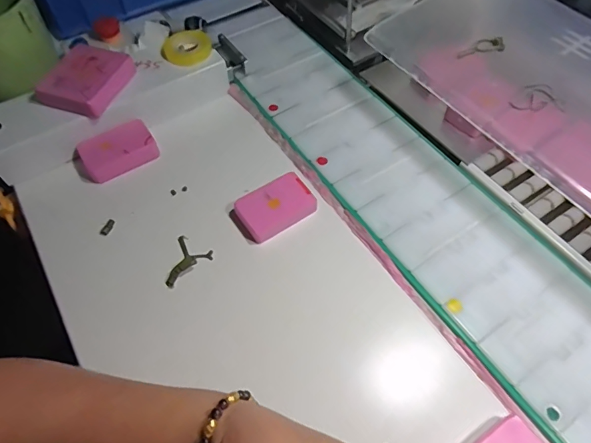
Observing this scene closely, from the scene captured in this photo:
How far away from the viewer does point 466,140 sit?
464 millimetres

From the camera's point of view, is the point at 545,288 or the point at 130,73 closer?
the point at 545,288

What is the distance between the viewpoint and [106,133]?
461mm

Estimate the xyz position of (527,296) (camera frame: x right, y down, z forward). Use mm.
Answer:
(191, 61, 356)

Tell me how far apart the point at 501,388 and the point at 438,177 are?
198 millimetres

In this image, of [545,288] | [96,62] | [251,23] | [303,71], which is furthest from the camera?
[251,23]

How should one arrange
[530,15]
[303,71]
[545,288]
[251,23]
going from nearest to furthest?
[545,288] < [530,15] < [303,71] < [251,23]

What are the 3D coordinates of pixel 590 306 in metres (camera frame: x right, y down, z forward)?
(0.239, 0.069, 0.348)

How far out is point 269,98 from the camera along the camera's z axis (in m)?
0.501

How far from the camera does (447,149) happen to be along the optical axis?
0.456 metres

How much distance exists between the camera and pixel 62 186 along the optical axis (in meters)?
0.454

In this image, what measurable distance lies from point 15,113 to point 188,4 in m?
0.303

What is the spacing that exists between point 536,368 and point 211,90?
423 millimetres

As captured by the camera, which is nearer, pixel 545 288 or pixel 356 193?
pixel 545 288

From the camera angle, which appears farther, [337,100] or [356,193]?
[337,100]

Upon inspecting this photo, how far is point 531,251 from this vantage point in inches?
14.88

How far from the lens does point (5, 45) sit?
19.02 inches

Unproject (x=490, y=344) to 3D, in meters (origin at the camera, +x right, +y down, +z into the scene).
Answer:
(0.151, 0.095, 0.335)

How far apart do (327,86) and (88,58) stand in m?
0.255

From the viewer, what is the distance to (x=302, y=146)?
460 mm

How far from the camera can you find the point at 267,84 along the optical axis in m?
0.515

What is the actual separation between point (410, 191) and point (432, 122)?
11.3 centimetres

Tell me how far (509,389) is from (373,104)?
314mm
